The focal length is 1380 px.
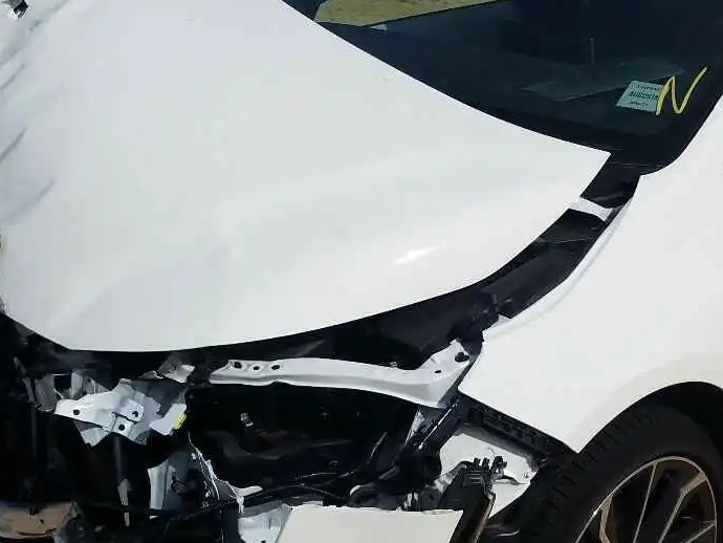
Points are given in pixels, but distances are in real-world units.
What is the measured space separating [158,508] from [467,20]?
74.0 inches

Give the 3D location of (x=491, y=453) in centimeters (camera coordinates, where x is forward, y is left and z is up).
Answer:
(254, -24, -34)

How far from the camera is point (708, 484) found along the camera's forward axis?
9.79 ft

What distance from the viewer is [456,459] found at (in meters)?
2.51

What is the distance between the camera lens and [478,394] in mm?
2507

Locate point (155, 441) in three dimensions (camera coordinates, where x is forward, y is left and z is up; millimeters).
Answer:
(2624, 386, -321)

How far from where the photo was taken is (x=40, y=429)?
9.10 feet

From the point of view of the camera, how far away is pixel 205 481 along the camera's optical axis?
251 cm

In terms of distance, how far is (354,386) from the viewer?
8.31ft

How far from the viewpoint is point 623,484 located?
2738 mm

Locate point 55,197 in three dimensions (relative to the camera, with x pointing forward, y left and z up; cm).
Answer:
(292, 64, 15)

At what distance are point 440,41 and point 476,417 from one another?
146 cm

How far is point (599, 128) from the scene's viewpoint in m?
3.15

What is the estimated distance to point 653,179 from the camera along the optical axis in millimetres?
2898
